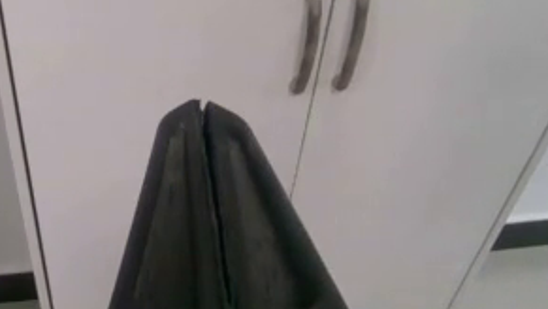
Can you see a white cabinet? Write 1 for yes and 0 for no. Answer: 1
